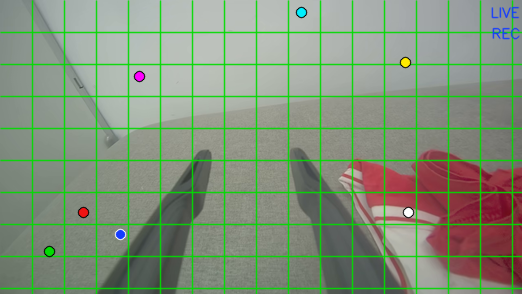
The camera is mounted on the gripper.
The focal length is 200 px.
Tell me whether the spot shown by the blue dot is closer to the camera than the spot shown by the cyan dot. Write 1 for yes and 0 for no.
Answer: 1
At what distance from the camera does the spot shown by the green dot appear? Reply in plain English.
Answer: The depth is 22.2 cm.
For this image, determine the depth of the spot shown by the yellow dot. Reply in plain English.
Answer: It's about 56.7 cm away.
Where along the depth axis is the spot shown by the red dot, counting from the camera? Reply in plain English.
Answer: I'd say 26.6 cm.
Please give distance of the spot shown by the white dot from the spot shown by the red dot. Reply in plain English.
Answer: 38.9 cm or so.
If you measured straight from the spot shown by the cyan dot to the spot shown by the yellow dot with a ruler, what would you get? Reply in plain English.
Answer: It comes to 33.8 cm.
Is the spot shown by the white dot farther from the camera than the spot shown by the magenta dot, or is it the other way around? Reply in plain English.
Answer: I think the spot shown by the magenta dot.
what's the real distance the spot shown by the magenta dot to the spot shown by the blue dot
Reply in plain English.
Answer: It comes to 58.6 cm.
